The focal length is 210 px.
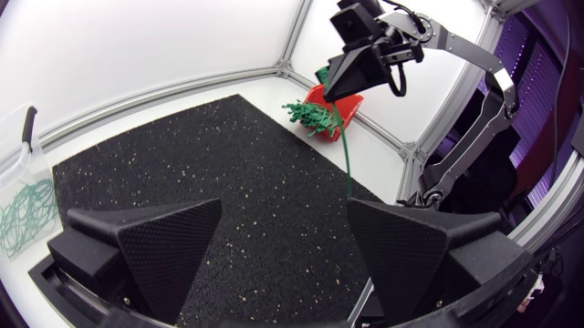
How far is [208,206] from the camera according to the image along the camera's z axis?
0.307 ft

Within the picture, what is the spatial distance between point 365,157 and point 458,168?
1.105 feet

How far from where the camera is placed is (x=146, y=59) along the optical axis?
1.436 feet

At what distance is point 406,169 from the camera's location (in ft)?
2.126

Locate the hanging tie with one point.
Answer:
(348, 164)

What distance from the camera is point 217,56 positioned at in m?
0.644

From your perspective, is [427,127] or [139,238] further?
[427,127]

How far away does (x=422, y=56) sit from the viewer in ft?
0.554

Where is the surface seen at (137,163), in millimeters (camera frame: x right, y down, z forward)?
(-294, 30, 341)

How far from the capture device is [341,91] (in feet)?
0.670

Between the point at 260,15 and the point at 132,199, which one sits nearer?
the point at 132,199

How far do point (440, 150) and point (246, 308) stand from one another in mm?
1446

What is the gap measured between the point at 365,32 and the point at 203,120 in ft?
1.412

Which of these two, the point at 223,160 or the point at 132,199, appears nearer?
the point at 132,199

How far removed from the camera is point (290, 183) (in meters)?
0.442

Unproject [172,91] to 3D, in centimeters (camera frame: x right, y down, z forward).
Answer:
(-32.9, -16.9, 53.2)

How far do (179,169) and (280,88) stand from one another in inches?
22.62

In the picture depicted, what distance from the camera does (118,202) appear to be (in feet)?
0.875
